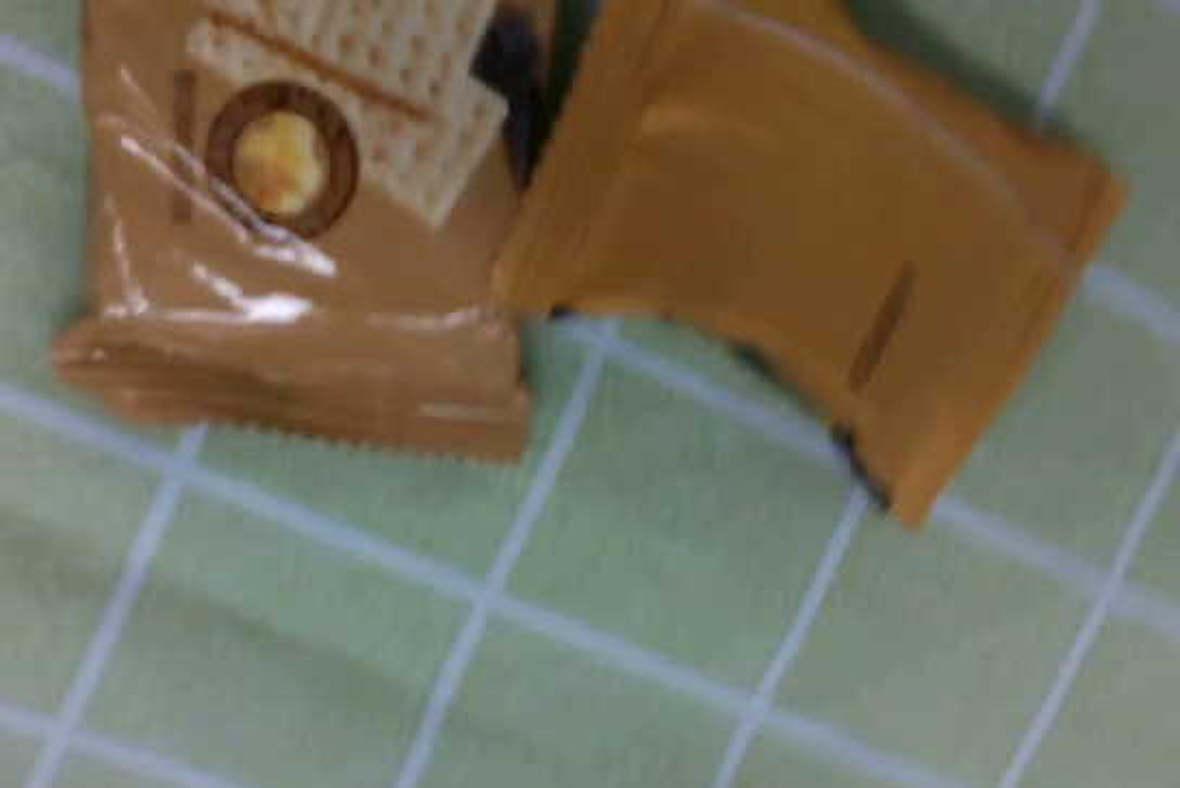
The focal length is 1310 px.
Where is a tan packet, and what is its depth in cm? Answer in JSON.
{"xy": [758, 179], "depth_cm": 16.2}
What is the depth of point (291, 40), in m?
0.15
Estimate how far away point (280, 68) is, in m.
0.15
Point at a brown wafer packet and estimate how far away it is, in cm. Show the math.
Position in the image: (304, 205)
Endpoints: (92, 222), (510, 222)
Size in pixels = 510 − 92 = 418 px
Physical size ≈ 4.9 cm
Distance = focal length × physical size ÷ size in pixels = 1310 × 4.9 ÷ 418 = 15.4 cm
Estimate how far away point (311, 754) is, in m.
0.18
